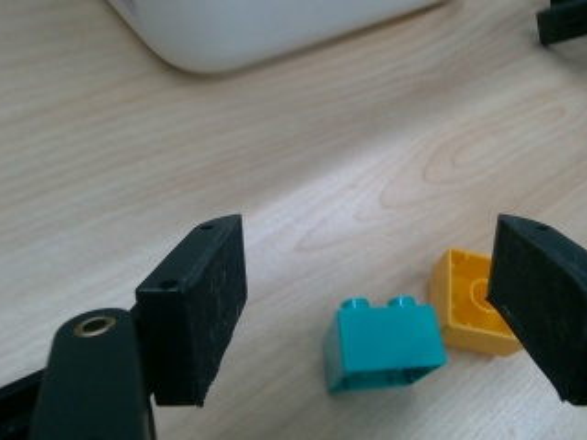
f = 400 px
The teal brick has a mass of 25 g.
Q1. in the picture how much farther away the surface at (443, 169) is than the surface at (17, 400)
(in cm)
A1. 13.5 cm

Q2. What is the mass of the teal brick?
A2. The teal brick has a mass of 25 g.

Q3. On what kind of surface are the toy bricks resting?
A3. On a light wood-grain surface.

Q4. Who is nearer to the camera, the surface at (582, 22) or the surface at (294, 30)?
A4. the surface at (294, 30)

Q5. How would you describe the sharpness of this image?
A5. The image is slightly soft and somewhat grainy.

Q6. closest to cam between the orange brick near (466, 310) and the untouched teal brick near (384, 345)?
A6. the untouched teal brick

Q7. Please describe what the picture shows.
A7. The picture shows two black gripper fingers above a light wood-grain surface, with a teal toy brick and a yellow-orange toy brick between or near them and part of a white object at the top.

